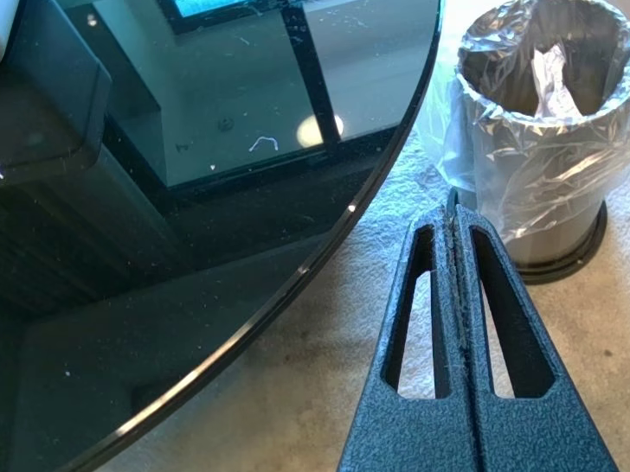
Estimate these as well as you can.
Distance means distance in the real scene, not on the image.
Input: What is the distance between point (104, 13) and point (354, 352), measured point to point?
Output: It comes to 46.9 cm.
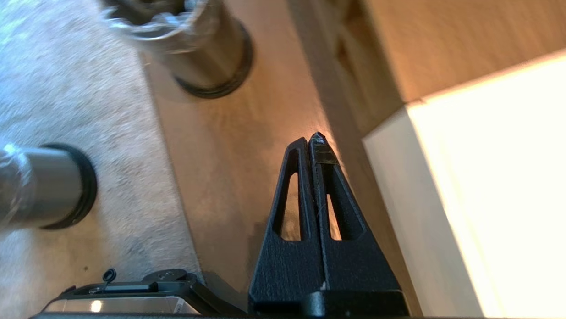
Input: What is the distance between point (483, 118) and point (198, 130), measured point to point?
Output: It comes to 63.4 cm.
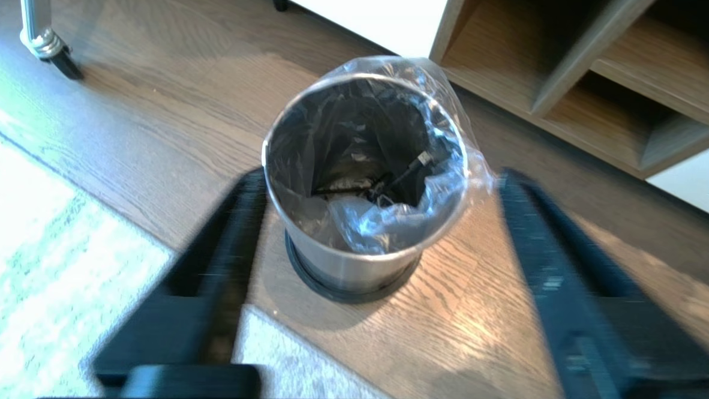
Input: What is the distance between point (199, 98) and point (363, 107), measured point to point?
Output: It comes to 43.8 cm.
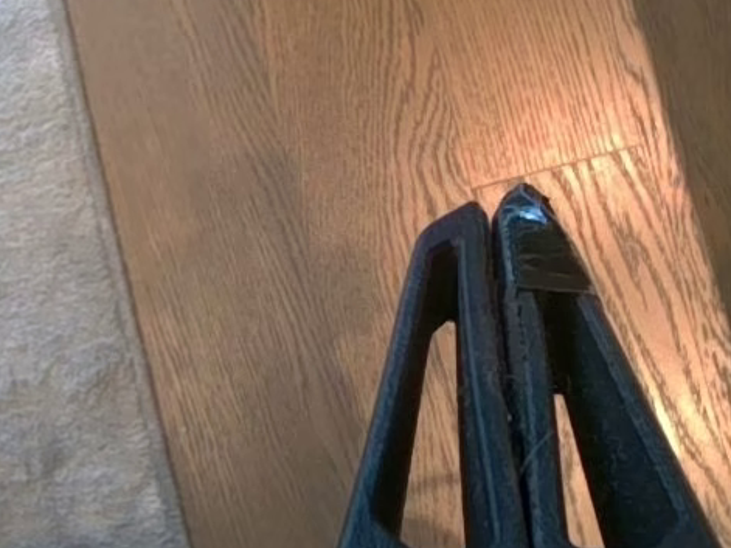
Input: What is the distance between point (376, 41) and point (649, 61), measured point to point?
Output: It comes to 20.4 cm.
